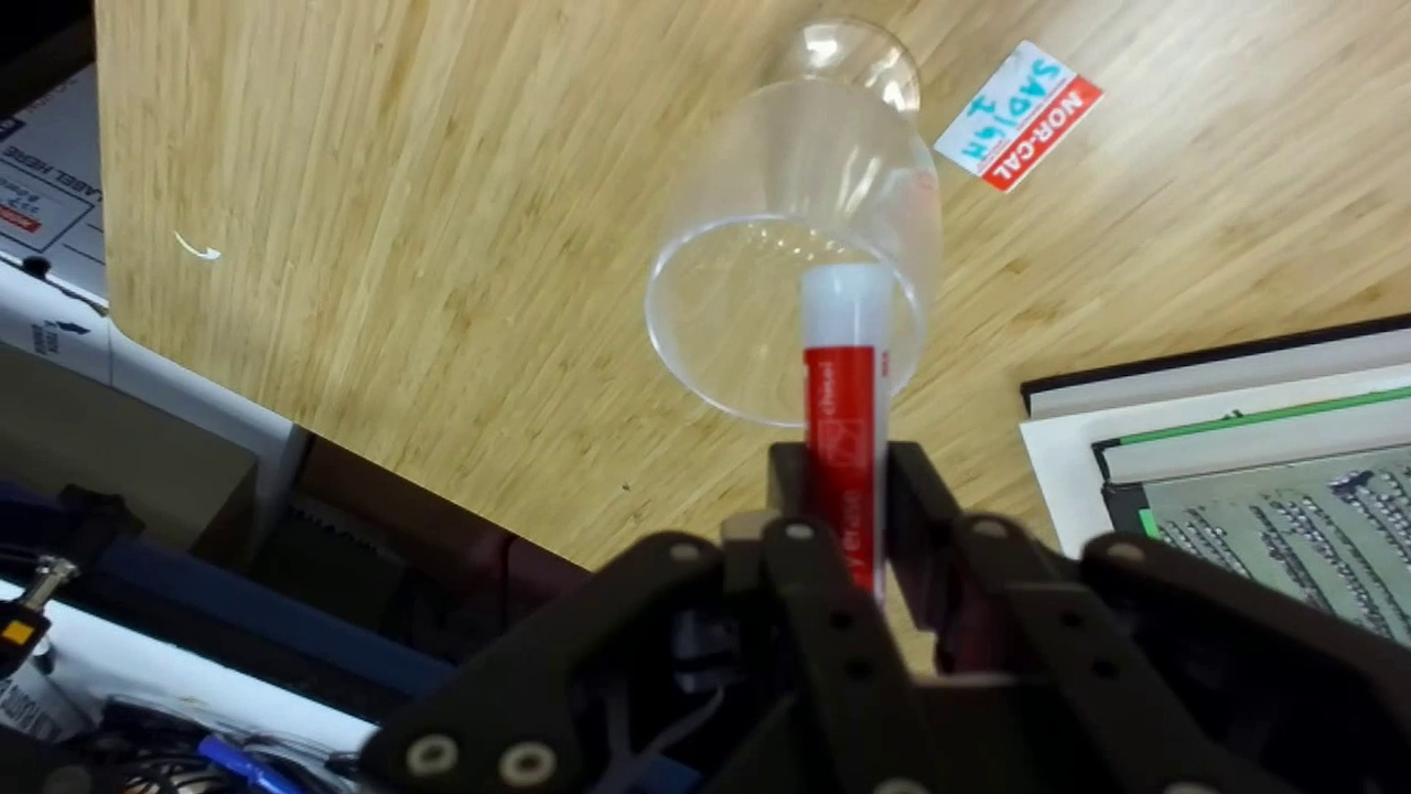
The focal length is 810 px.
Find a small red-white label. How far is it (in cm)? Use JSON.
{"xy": [840, 365], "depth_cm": 15.7}
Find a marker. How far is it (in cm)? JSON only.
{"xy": [844, 288], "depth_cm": 15.8}
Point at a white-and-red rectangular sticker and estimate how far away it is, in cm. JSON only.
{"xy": [1031, 103], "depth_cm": 30.7}
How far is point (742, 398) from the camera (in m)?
0.255
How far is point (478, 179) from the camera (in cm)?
38.5
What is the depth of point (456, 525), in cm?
100.5
